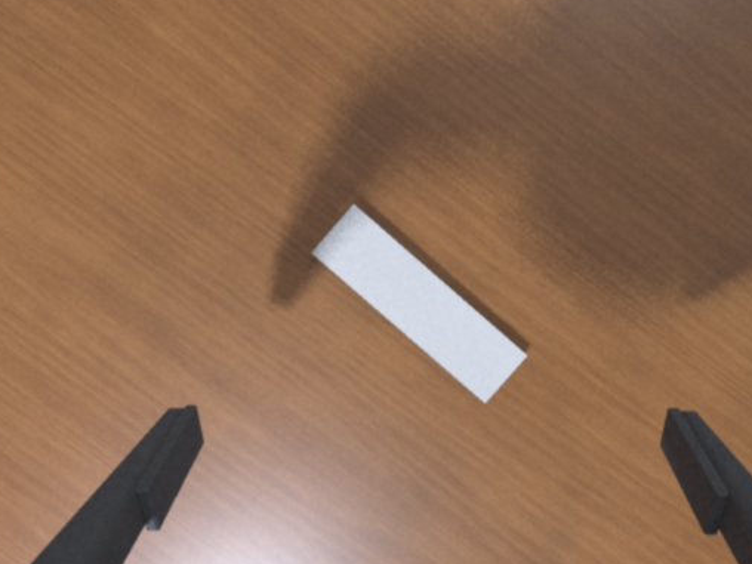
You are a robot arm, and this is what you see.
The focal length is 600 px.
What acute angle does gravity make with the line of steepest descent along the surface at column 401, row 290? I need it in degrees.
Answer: around 90°
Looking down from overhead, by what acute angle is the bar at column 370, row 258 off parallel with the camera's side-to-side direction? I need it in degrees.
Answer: around 41°
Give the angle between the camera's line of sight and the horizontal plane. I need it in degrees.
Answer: around 85°
